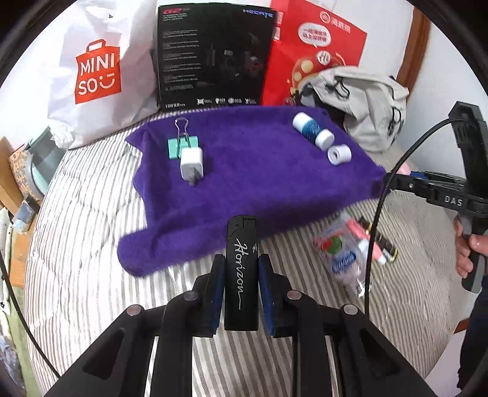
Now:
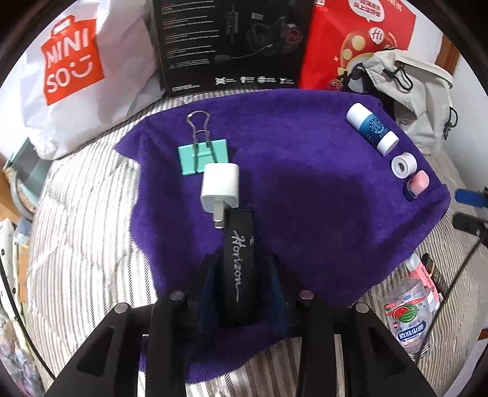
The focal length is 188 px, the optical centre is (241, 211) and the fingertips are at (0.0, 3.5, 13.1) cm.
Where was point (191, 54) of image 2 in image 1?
[181, 81]
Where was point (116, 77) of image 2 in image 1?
[129, 92]
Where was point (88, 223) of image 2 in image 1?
[98, 188]
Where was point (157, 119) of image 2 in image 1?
[155, 123]
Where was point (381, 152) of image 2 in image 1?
[319, 147]
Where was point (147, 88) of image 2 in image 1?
[148, 104]
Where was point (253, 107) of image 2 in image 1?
[219, 117]
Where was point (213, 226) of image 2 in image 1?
[188, 185]
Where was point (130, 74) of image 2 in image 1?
[138, 91]
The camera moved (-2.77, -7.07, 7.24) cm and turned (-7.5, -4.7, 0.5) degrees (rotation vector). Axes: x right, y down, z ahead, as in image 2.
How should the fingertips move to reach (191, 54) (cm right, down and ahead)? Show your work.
Same point in image 1: (181, 81)
Lens distortion: too large to triangulate
Depth ≈ 17.9 cm
Right of the camera ≈ -6.6 cm
Down from the camera ≈ -21.1 cm
Offset = (right, down, depth) - fingertips = (-6.6, -21.1, 17.9) - (0.0, 3.5, 13.1) = (-6.6, -24.6, 4.8) cm
Is that point where the fingertips would close? no
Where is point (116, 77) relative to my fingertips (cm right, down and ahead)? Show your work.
Same point in image 1: (129, 92)
Lens distortion: too large to triangulate
Depth ≈ 13.7 cm
Right of the camera ≈ -14.4 cm
Down from the camera ≈ -15.5 cm
Offset = (right, down, depth) - fingertips = (-14.4, -15.5, 13.7) - (0.0, 3.5, 13.1) = (-14.4, -19.0, 0.6) cm
Is that point where the fingertips would close? no
